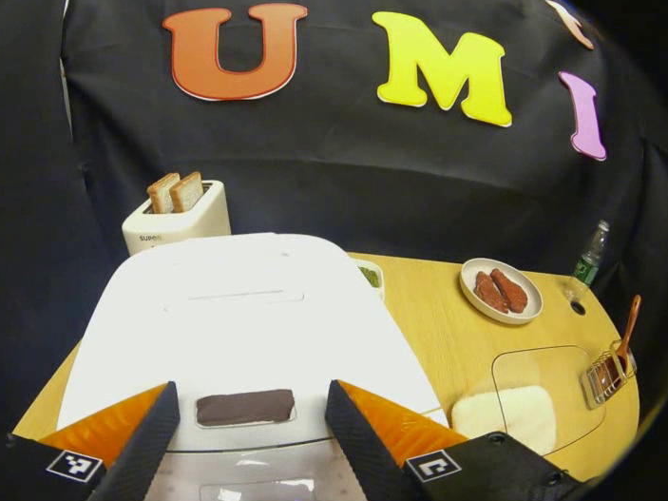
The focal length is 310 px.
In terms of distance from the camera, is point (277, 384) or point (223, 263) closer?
point (277, 384)

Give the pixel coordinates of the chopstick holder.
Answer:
(604, 378)

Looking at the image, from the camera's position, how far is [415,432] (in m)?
0.099

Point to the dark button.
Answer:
(579,308)

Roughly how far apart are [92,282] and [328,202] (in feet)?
2.086

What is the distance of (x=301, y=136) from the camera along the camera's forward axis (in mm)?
595

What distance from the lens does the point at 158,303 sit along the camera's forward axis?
19.1 centimetres

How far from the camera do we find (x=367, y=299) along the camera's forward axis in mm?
222

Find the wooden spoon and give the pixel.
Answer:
(623, 345)

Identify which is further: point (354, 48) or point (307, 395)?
point (354, 48)

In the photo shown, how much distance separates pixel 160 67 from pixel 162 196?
1.295 ft

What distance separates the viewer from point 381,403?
0.410 feet

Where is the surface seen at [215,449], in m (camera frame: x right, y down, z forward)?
(-0.051, 0.110, 0.109)

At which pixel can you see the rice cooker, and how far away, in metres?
[236, 331], 0.181 metres

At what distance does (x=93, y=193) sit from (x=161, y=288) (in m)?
0.598

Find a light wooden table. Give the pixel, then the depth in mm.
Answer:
(445, 350), 419 mm

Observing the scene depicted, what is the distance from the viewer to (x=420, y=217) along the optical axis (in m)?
0.694

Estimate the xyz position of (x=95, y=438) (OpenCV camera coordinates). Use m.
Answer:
(-0.083, 0.080, 0.064)

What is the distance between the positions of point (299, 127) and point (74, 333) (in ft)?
2.593

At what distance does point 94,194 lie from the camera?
560 mm

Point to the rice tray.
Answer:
(511,412)

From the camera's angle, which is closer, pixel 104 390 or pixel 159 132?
pixel 104 390

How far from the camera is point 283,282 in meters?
0.230
